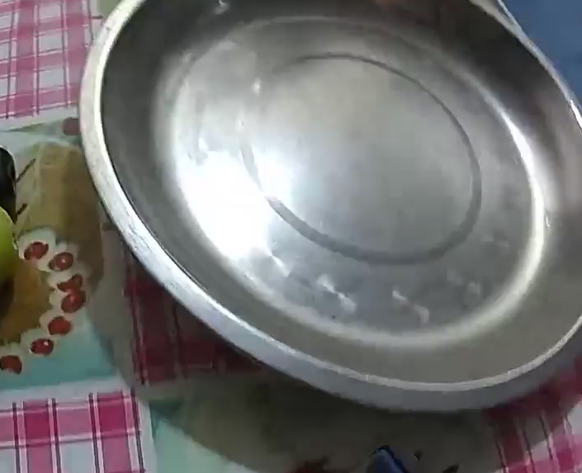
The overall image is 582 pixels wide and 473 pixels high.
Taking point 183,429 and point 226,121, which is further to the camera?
point 226,121

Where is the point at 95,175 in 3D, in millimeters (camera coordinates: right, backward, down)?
(-62, -154, -21)

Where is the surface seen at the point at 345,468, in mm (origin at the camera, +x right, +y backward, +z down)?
(21, -153, 73)

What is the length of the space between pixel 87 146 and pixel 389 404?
0.125m

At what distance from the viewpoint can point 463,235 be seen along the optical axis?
21.4 centimetres

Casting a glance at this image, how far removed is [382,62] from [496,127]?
6.7cm

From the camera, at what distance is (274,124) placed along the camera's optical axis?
21.9 cm

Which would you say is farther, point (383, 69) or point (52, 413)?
point (383, 69)

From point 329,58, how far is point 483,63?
8.7 centimetres

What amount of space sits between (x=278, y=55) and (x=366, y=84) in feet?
0.146

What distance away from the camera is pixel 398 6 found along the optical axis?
258mm

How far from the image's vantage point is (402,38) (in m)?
0.261

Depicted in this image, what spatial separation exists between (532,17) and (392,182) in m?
0.219

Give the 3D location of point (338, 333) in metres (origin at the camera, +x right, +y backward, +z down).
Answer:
(0.017, -0.179, 0.034)

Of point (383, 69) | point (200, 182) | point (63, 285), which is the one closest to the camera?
point (63, 285)

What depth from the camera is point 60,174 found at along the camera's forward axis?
188 mm

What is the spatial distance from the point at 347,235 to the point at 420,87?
102 mm

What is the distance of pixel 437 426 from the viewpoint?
0.167 m

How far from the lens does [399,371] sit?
0.518 ft

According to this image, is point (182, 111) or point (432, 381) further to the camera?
point (182, 111)

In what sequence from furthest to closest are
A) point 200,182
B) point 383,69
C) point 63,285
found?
point 383,69 → point 200,182 → point 63,285

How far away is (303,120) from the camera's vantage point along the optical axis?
22.4 centimetres

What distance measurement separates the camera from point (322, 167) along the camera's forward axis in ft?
0.700
